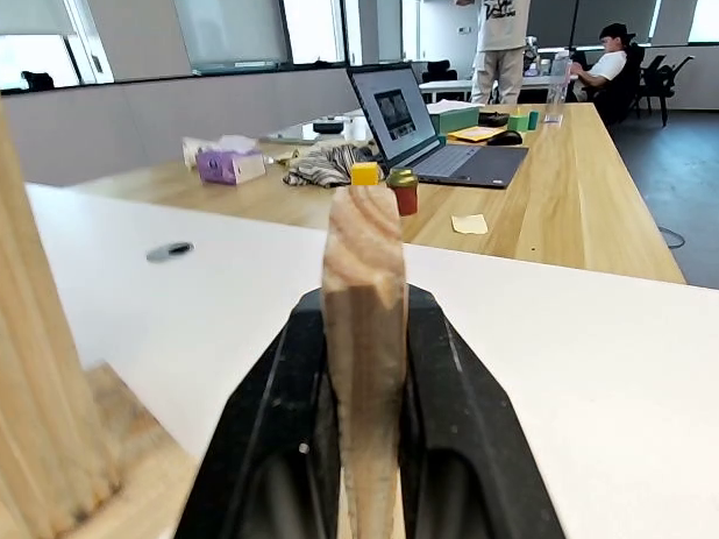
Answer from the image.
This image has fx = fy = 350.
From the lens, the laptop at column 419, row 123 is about 97 cm away.
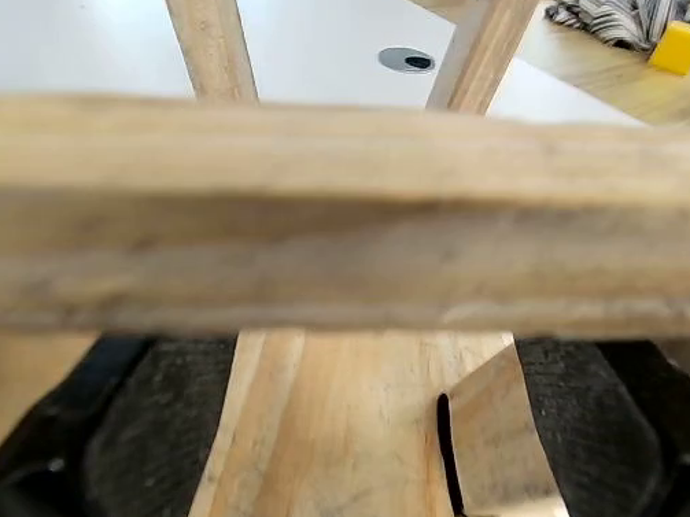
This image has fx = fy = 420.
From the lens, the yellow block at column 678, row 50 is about 50 cm away.
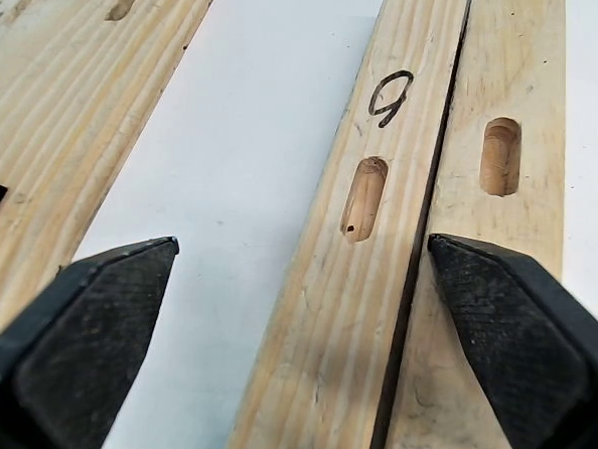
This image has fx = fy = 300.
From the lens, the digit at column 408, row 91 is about 12 cm away.
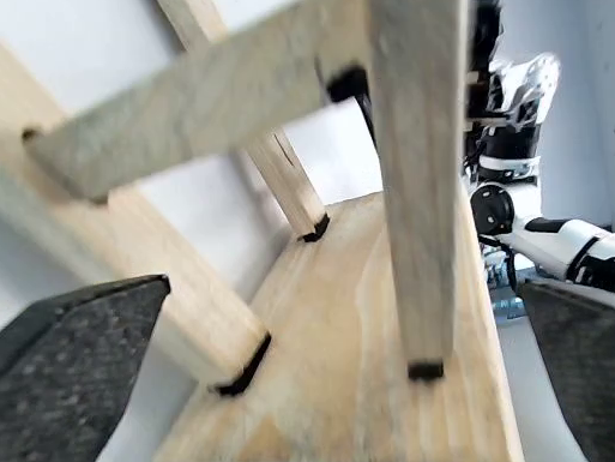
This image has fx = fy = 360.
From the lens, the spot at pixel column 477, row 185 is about 44 cm away.
